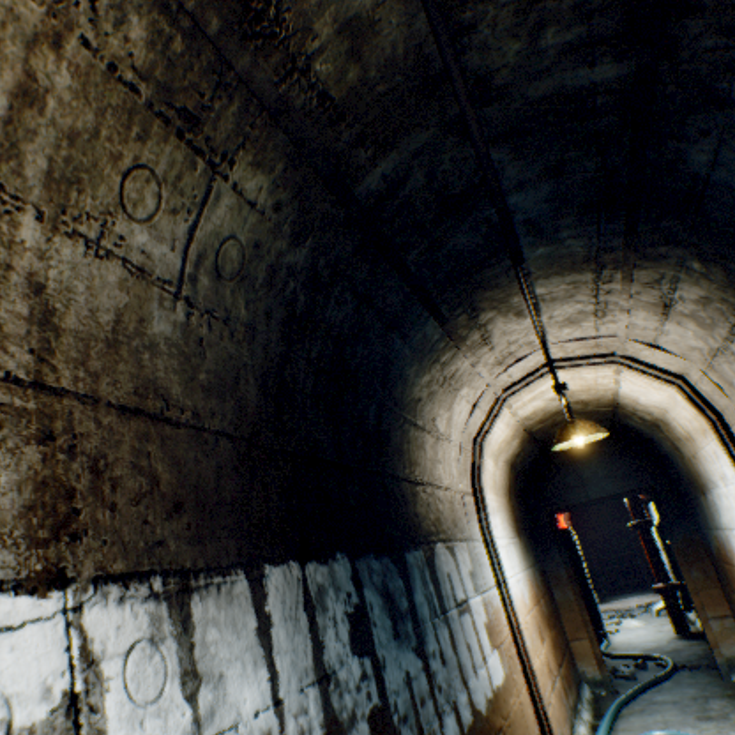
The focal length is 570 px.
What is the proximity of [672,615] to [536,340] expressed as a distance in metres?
7.92

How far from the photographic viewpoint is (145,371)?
3.94 feet

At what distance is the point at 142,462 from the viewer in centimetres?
112

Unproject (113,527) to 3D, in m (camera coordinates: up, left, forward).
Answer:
(-0.30, 0.48, 0.99)

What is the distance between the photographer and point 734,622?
655cm

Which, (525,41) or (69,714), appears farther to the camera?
(525,41)

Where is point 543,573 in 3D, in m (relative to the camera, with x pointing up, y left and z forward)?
(-2.55, -2.11, 7.04)

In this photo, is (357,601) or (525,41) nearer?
(525,41)

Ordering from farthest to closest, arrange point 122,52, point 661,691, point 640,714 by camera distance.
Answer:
point 661,691
point 640,714
point 122,52

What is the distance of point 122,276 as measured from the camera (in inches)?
46.1

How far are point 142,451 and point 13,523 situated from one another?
35 cm

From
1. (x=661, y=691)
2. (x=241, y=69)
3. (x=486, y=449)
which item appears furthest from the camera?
(x=661, y=691)

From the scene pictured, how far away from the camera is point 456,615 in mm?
2918

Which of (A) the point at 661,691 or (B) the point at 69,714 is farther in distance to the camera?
(A) the point at 661,691

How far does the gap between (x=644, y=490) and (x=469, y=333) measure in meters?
5.03

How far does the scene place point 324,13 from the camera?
4.48 feet

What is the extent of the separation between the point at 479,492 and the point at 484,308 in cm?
182

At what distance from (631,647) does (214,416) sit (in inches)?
386

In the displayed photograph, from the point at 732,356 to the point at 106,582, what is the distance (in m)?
3.24

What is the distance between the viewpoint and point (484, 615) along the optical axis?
11.5ft

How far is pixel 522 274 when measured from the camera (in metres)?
2.78

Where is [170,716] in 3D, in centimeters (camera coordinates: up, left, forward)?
(-65, 36, 94)

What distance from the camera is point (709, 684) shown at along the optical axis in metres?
6.37
